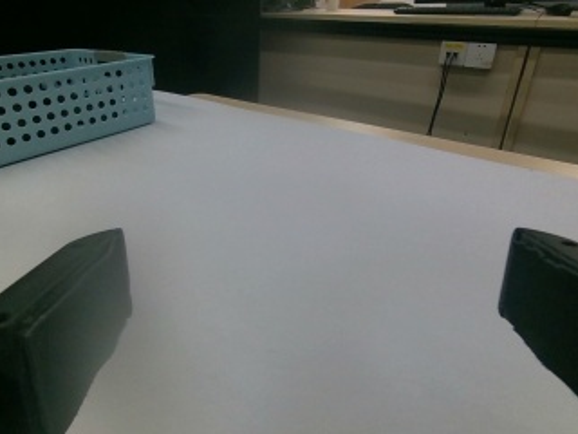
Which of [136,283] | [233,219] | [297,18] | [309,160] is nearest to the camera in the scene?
[136,283]

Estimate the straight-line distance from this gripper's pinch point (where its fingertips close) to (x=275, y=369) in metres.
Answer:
0.099

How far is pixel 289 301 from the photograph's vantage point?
22.6cm

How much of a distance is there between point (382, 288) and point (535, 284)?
15.7 centimetres

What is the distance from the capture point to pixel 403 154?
421 millimetres

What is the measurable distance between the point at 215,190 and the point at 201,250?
0.091 meters

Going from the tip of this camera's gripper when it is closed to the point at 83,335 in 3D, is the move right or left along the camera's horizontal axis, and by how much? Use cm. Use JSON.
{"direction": "left", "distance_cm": 4.2}

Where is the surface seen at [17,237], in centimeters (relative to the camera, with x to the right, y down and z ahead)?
(-20.1, 1.5, 28.4)

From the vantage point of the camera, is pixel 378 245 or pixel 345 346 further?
pixel 378 245

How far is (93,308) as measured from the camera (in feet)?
0.233

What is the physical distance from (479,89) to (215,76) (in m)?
0.905

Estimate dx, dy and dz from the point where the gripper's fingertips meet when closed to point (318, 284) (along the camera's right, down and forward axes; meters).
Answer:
(0.012, 0.035, 0.126)

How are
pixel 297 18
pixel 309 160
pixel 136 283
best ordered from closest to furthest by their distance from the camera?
pixel 136 283 < pixel 309 160 < pixel 297 18

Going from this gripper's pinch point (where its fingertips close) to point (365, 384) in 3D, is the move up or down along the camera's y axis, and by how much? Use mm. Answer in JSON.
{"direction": "down", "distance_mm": 70}

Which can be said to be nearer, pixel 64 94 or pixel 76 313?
pixel 76 313

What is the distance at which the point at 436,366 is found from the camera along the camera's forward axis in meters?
0.187

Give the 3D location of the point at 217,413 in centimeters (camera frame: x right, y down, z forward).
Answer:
(-3.1, 8.4, 16.7)

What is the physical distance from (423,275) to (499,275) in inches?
1.84

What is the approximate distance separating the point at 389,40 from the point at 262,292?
1.463m

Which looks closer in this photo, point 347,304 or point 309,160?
point 347,304

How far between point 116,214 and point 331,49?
58.30 inches

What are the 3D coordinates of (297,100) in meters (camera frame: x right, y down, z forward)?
(0.037, -0.526, 1.775)

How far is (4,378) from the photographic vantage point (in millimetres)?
54

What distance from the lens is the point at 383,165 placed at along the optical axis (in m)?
0.396

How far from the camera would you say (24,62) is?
1.796 ft

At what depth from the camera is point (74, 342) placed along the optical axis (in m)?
0.066

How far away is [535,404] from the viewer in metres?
0.170
